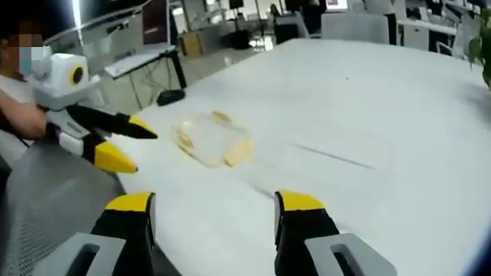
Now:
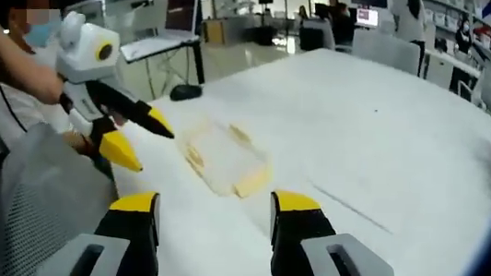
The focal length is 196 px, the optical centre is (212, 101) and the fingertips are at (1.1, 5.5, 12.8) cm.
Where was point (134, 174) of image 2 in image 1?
[131, 174]
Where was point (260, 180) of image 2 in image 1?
[247, 150]
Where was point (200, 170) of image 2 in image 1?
[191, 151]
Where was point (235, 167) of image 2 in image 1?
[222, 144]
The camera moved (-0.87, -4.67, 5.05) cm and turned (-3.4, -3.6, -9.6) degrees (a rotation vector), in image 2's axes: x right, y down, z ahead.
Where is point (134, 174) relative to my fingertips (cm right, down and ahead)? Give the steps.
Same point in image 1: (131, 174)
Lens distortion: too large to triangulate
Depth ≈ 31.2 cm
Right of the camera ≈ -14.1 cm
Down from the camera ≈ 13.0 cm
From the fingertips = (right, down, depth) − fingertips = (-14.1, 13.0, 31.2) − (1.1, 5.5, 12.8) = (-15.2, 7.5, 18.4) cm
If I closed now, would that point be between the fingertips? no
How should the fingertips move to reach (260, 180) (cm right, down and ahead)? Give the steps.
Same point in image 1: (247, 150)
Lens distortion: too large to triangulate
Depth ≈ 27.8 cm
Right of the camera ≈ 7.3 cm
Down from the camera ≈ 12.2 cm
From the fingertips = (right, down, depth) − fingertips = (7.3, 12.2, 27.8) − (1.1, 5.5, 12.8) = (6.2, 6.7, 15.0) cm
If I closed now, would that point be between the fingertips? no
